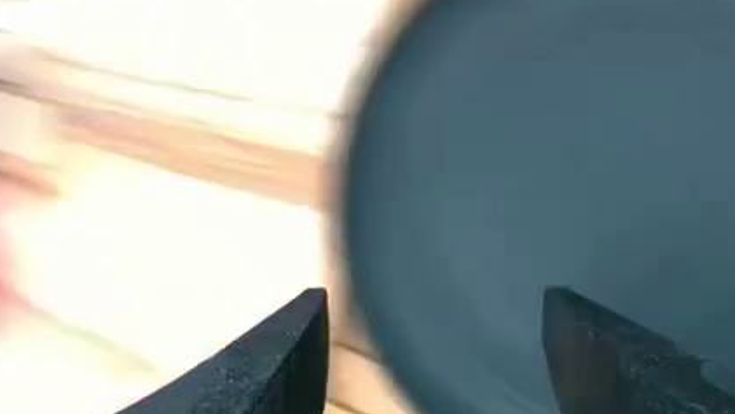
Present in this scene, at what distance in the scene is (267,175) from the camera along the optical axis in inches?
11.62

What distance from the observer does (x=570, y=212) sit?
0.633ft

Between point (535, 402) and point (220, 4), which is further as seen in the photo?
point (220, 4)

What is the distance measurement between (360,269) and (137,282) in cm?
17.9

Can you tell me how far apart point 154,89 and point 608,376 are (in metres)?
0.327

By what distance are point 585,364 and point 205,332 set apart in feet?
0.824

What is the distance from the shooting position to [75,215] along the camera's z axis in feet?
1.211

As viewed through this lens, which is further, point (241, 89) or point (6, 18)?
point (6, 18)

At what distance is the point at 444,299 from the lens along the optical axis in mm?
202

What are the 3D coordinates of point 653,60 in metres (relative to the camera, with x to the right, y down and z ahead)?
(0.096, -0.049, 0.184)

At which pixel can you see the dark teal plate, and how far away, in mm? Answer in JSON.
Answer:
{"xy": [655, 156], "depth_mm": 184}

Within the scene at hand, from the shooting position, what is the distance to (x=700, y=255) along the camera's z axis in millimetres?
177

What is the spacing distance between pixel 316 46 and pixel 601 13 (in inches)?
5.76

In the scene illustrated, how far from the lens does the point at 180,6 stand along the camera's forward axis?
344 millimetres

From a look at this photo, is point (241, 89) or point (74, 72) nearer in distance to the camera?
point (241, 89)

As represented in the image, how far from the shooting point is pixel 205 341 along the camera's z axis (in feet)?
0.992

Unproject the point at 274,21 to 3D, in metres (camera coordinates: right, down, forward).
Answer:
(-0.049, -0.099, 0.306)

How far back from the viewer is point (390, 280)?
0.687 feet
